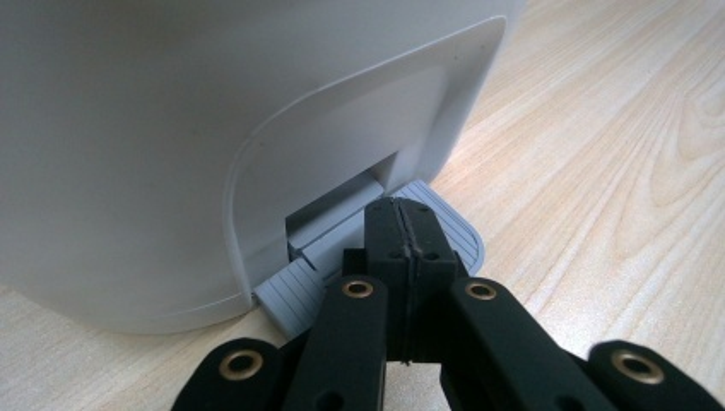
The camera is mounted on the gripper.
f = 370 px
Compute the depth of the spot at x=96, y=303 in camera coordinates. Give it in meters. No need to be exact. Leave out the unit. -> 0.08
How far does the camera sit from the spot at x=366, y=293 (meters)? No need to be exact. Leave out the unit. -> 0.07
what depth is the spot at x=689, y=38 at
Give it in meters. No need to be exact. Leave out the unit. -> 0.26
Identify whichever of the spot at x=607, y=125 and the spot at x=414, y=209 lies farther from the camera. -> spot at x=607, y=125
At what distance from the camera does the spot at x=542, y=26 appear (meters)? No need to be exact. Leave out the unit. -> 0.25
